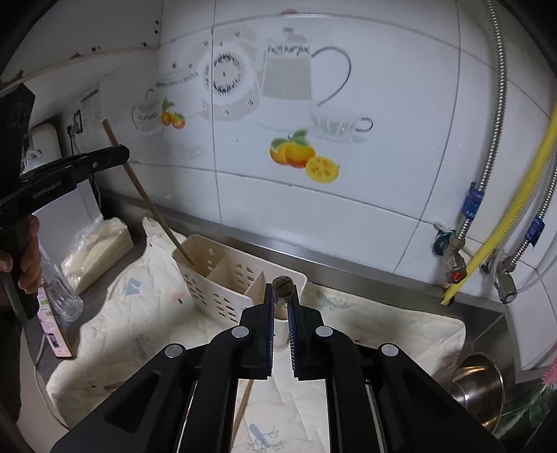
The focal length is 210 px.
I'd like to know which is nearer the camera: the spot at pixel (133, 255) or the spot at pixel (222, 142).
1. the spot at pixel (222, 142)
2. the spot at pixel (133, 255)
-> 1
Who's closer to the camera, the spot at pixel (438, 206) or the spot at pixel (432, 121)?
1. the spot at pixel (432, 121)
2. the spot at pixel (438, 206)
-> 1
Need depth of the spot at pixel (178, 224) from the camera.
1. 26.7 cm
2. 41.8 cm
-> 2
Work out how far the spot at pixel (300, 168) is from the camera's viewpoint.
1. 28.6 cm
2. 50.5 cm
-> 1
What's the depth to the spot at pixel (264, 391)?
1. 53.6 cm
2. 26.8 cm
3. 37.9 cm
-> 2
